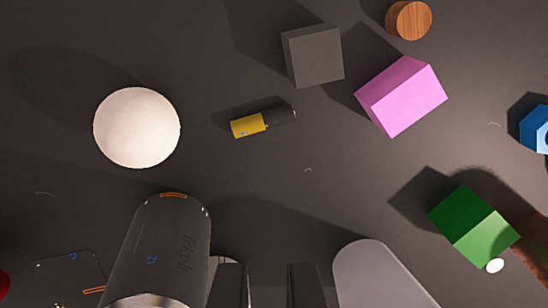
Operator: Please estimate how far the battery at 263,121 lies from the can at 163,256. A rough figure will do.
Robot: about 5 inches
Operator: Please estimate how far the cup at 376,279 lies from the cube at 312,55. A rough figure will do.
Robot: about 8 inches
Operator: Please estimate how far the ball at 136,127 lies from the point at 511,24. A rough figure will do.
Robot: about 12 inches
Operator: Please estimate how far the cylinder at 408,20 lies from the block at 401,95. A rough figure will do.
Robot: about 2 inches
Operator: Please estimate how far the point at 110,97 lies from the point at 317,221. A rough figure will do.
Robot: about 8 inches
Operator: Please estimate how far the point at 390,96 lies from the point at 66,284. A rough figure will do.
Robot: about 13 inches
